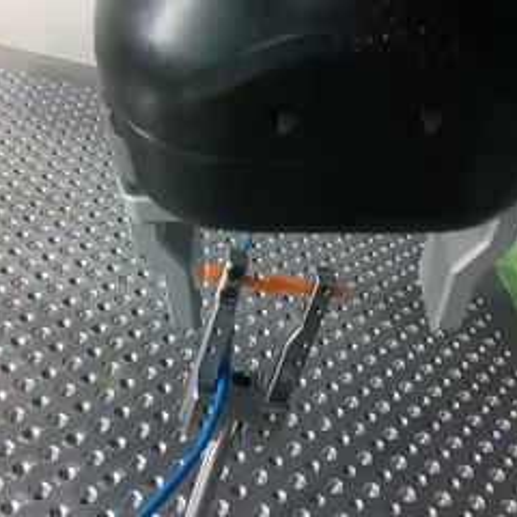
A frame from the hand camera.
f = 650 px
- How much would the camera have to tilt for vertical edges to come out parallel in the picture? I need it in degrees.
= 33
